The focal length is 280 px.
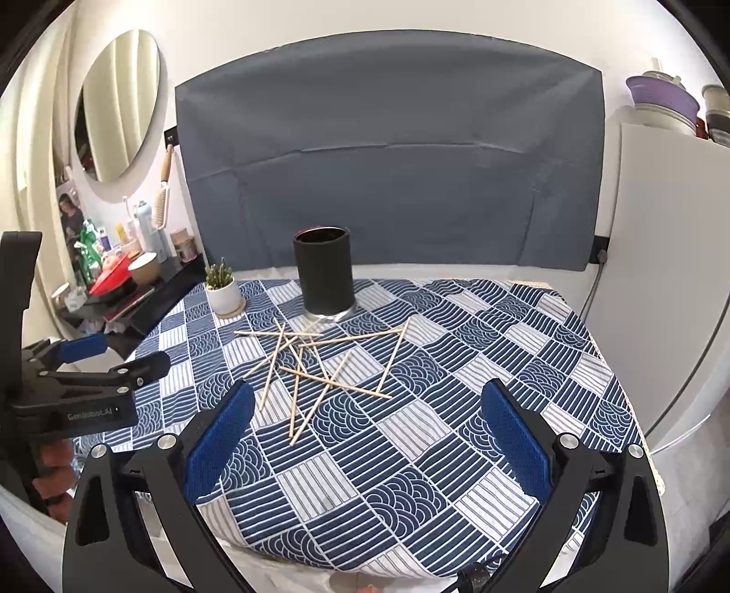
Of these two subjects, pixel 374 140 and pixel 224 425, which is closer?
pixel 224 425

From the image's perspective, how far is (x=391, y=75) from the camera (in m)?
0.466

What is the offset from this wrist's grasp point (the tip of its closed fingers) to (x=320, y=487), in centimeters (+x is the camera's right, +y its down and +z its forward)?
(-5.2, 17.5, 14.3)

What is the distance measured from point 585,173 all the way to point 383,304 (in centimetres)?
64.6

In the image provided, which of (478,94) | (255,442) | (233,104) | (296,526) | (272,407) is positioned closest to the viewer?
(296,526)

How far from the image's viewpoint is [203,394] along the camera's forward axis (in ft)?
1.274

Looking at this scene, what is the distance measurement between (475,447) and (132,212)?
1.110 metres

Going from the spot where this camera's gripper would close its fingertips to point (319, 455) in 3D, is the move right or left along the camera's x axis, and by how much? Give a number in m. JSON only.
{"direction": "left", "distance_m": 0.057}

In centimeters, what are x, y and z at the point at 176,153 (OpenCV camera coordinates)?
(-54.8, -44.3, 59.4)

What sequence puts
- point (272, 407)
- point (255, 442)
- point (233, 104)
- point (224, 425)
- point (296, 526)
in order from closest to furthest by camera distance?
point (224, 425) → point (296, 526) → point (255, 442) → point (272, 407) → point (233, 104)

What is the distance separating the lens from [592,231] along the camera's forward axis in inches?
22.98

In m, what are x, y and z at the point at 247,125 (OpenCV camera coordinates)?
(-0.290, -0.447, 0.553)

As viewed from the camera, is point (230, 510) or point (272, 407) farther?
point (272, 407)

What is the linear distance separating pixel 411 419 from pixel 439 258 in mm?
466

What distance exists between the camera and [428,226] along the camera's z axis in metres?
0.661

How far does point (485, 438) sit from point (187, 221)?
91.8cm

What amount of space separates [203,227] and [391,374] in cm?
69.2

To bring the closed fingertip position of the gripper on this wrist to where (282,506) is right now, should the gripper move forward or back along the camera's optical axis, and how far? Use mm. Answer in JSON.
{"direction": "forward", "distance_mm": 120}

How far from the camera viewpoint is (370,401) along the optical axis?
0.381 metres

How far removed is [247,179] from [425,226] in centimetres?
47.1

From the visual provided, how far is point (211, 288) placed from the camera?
55.8 centimetres

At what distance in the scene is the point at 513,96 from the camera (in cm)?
44.6

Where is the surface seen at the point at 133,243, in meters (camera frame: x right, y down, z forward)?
(-0.793, -0.211, 0.706)

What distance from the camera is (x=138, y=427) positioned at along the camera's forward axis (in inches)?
12.49

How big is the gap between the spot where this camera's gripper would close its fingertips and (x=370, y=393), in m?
0.275

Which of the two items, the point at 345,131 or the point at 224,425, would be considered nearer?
the point at 224,425

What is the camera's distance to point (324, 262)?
488mm
